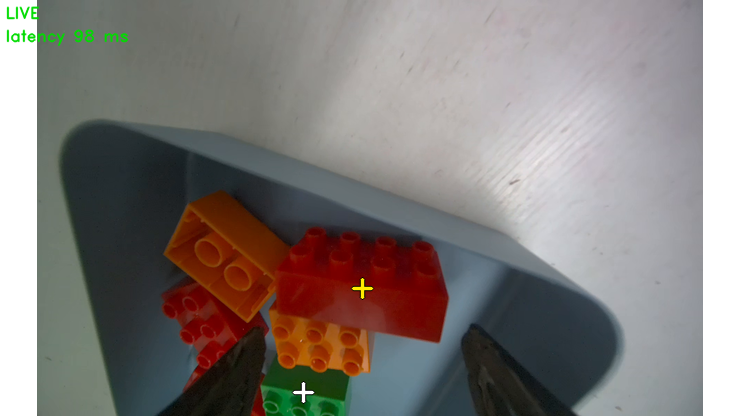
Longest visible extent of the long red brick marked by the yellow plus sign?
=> 65 millimetres
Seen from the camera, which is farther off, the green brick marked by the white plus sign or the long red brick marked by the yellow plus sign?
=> the green brick
